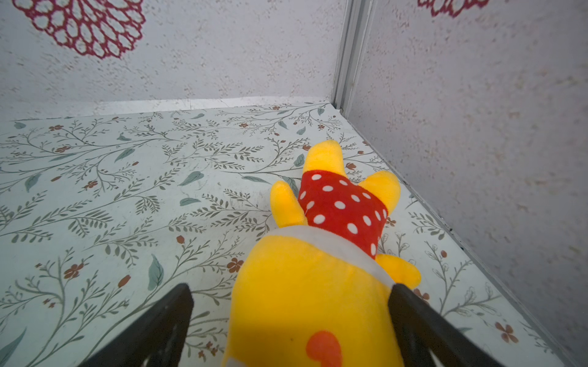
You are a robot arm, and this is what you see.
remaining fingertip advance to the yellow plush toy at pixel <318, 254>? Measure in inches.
0.7 inches.
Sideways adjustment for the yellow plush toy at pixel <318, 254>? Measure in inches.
Right 0.5 inches.
